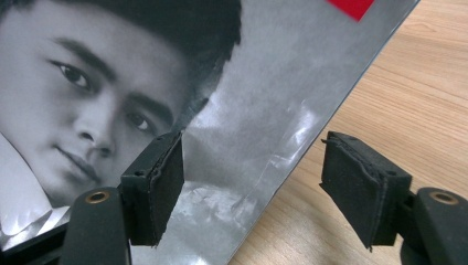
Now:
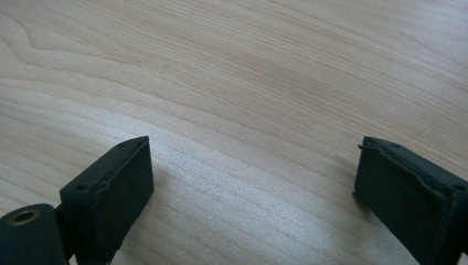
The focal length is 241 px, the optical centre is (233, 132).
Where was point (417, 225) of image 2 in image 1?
on the gripper
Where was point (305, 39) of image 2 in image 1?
[418, 107]
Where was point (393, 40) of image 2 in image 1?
out of view
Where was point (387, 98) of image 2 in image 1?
out of view
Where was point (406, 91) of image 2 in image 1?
out of view
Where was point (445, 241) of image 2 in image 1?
on the gripper
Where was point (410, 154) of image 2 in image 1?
on the gripper
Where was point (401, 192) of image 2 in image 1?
on the gripper
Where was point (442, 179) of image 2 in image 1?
on the gripper
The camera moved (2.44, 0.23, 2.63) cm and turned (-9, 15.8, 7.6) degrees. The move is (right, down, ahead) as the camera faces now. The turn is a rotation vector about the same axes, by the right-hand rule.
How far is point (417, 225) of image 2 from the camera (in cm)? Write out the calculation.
Match in image 1: it moves with the camera, so can't triangulate
Estimated depth ≈ 6.3 cm
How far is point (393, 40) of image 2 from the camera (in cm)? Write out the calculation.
Match in image 1: out of view, so can't triangulate
Estimated depth ≈ 14.2 cm
